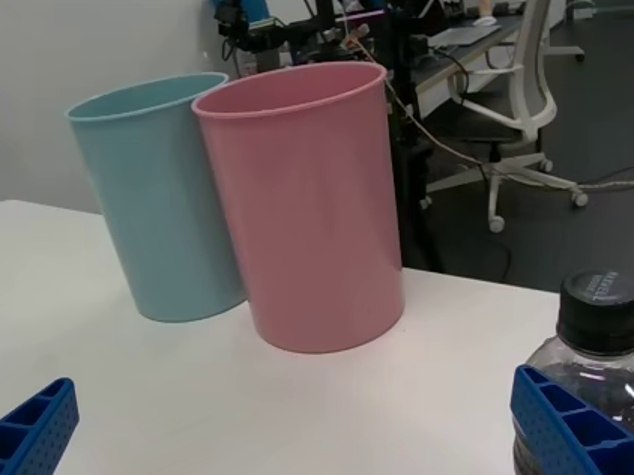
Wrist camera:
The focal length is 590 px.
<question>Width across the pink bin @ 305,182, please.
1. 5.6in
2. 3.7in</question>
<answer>1</answer>
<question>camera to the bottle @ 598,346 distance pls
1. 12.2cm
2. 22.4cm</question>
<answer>2</answer>
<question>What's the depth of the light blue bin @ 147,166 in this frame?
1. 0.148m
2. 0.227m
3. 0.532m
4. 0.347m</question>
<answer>3</answer>
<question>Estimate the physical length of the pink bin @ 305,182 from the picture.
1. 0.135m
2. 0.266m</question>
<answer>2</answer>
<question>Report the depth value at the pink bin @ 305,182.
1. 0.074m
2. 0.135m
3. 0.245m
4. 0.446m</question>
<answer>4</answer>
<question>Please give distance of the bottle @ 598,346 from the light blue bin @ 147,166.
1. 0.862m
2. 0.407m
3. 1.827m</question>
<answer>2</answer>
